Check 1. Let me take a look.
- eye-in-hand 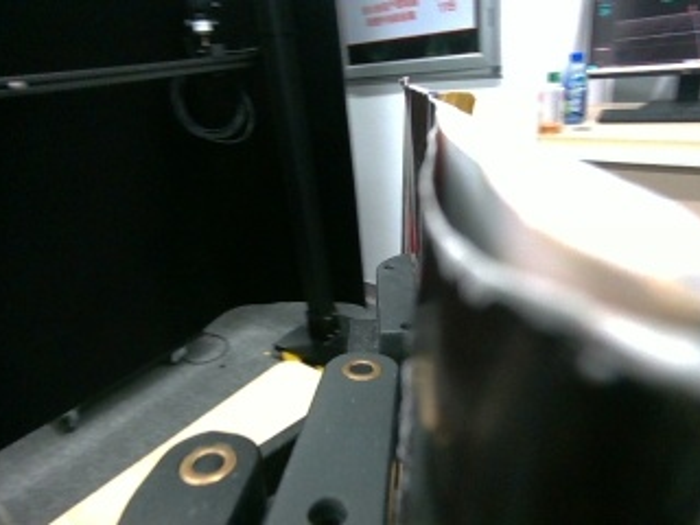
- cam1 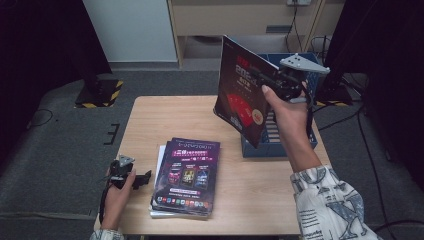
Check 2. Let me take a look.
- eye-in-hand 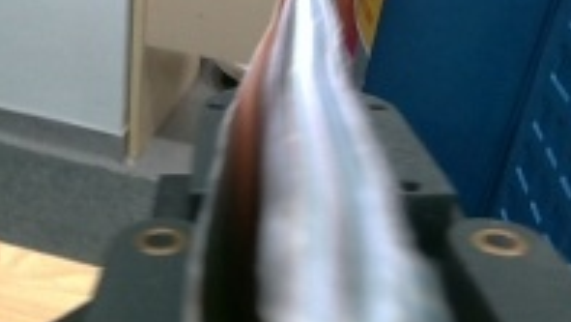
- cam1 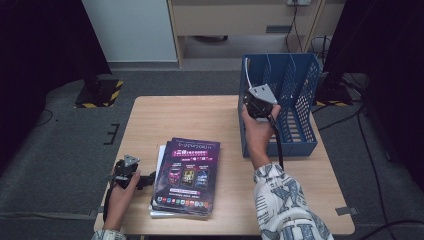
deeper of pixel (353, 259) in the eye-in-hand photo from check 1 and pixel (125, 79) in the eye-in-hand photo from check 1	Pixel (353, 259) in the eye-in-hand photo from check 1.
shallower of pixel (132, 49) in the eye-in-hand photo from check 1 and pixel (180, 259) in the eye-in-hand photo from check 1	Pixel (132, 49) in the eye-in-hand photo from check 1.
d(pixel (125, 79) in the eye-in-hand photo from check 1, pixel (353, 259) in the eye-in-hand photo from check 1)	0.9m.
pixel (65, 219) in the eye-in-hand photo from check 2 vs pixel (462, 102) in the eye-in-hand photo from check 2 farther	Pixel (65, 219) in the eye-in-hand photo from check 2.
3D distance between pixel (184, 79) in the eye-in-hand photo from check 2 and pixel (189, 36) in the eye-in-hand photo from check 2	0.5m.
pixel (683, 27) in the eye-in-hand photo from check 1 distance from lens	1.3m.
